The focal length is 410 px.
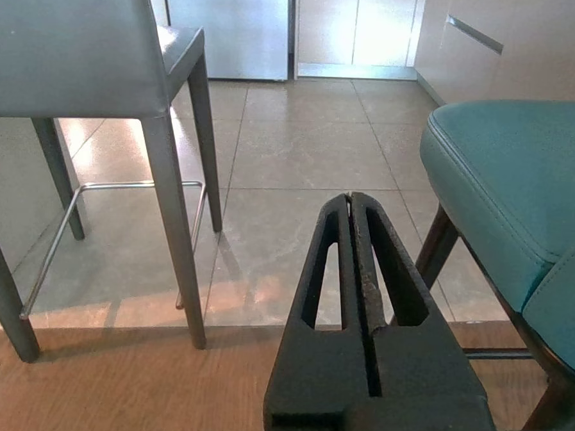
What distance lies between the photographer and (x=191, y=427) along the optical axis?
2.647 ft

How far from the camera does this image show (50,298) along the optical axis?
1.069 m

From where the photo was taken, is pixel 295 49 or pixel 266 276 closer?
pixel 266 276

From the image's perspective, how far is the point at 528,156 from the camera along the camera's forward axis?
0.383 metres

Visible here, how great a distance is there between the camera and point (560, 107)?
1.513 feet

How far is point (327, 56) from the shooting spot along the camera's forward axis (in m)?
2.422

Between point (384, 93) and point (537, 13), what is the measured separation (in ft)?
3.762

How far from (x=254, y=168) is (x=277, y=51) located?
39.25 inches

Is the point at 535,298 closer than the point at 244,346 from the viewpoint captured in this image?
Yes

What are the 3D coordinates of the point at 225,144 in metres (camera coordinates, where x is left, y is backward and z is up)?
(0.258, -1.787, 0.304)

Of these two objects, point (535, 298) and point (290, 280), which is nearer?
point (535, 298)

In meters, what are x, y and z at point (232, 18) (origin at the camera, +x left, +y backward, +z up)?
(0.283, -2.198, 1.042)

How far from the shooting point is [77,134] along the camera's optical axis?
1.829 meters

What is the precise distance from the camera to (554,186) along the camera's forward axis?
13.45 inches

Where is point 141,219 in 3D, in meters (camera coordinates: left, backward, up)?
(0.455, -1.339, -0.014)

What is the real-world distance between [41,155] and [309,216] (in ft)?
2.701

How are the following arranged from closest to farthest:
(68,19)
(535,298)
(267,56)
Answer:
1. (535,298)
2. (68,19)
3. (267,56)

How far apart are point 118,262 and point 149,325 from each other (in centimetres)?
25.6

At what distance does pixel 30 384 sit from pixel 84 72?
0.665m

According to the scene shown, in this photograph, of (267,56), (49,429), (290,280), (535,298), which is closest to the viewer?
(535,298)

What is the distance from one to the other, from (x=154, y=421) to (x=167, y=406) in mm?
36

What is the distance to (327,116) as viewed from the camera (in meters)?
2.048

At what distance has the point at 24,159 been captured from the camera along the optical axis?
1.179m
